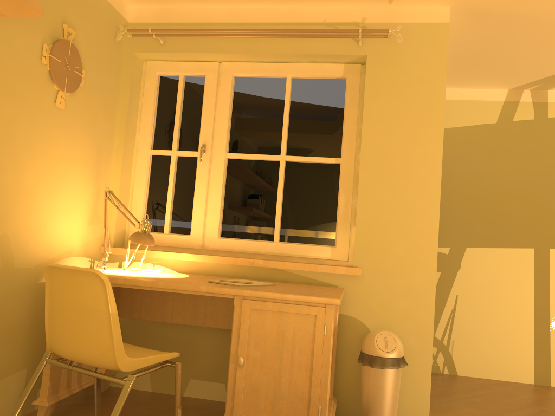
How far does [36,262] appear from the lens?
7.79 ft

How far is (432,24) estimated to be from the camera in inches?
111

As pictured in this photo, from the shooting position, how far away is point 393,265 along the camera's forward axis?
8.92 feet

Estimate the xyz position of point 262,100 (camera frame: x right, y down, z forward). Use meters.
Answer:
(-0.10, -0.69, 3.10)

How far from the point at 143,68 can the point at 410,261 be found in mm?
2136

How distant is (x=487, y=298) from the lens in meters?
3.93

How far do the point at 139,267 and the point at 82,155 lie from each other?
2.35ft

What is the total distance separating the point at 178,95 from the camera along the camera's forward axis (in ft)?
10.4

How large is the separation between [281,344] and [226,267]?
2.85ft

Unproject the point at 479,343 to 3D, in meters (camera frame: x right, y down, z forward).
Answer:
(1.65, 1.10, 3.91)

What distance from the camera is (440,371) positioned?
3.94m

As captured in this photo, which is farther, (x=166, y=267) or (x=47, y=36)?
(x=166, y=267)

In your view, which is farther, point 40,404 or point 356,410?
point 356,410

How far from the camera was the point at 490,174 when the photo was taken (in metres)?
4.02

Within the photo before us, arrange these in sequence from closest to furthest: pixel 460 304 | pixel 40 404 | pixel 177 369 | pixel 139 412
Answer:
pixel 177 369 < pixel 40 404 < pixel 139 412 < pixel 460 304

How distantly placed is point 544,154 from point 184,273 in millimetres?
3089

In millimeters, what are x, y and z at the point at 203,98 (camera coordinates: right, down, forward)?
(-483, -713, 3140)

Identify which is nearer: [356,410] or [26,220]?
[26,220]

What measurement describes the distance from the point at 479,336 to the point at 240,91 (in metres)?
2.72

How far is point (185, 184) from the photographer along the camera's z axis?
313 centimetres

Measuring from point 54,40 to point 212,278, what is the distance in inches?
57.9

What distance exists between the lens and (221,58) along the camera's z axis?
122 inches

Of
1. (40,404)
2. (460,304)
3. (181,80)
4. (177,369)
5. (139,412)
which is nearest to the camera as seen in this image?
(177,369)
